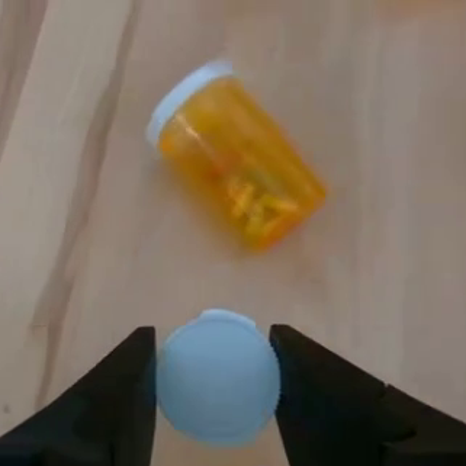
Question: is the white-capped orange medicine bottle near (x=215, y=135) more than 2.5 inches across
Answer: nope

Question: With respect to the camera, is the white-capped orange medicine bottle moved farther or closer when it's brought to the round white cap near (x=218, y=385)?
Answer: closer

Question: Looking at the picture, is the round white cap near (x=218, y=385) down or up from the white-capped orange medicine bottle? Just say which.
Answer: down

